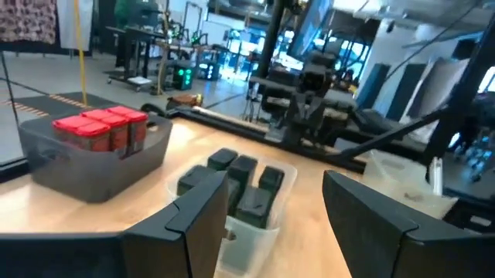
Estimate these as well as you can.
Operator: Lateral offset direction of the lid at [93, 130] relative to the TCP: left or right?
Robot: left
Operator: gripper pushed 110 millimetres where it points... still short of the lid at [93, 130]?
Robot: yep
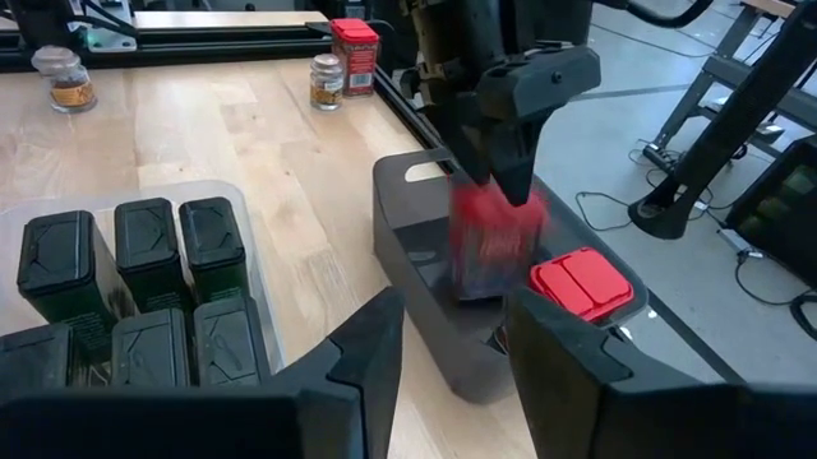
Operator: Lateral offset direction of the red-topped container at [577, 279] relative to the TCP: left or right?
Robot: right
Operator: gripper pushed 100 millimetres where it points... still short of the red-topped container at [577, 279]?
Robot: yep
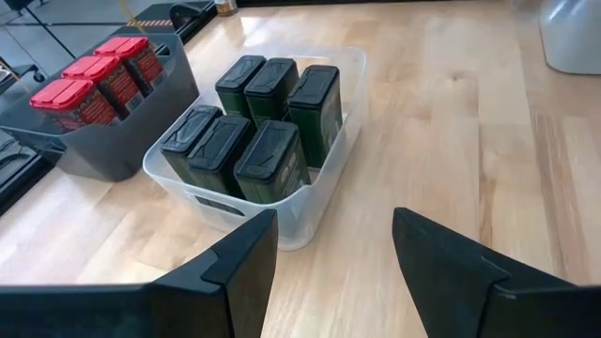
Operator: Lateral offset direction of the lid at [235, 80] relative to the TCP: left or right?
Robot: left
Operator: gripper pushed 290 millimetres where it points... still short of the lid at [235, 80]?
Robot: nope
